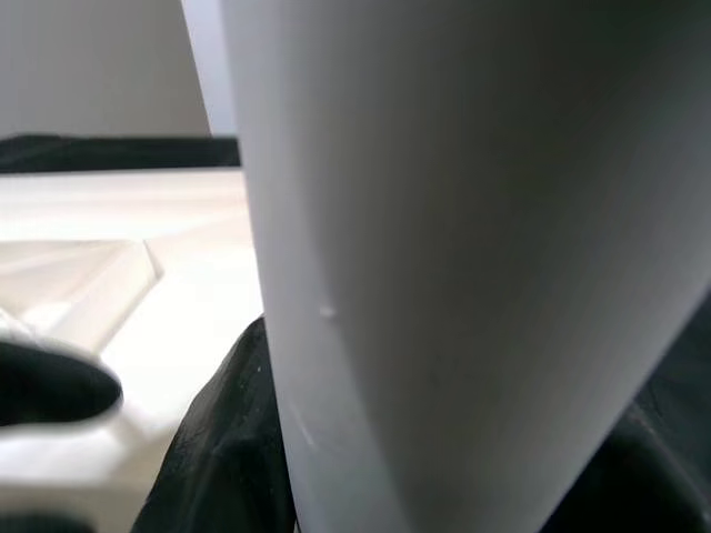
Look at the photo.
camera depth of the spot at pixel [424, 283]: 5 centimeters
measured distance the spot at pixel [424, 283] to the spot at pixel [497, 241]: 1 centimeter
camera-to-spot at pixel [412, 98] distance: 4 centimeters
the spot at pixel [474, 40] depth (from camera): 4 centimeters
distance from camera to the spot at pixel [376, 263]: 5 centimeters
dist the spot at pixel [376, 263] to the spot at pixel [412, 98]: 2 centimeters
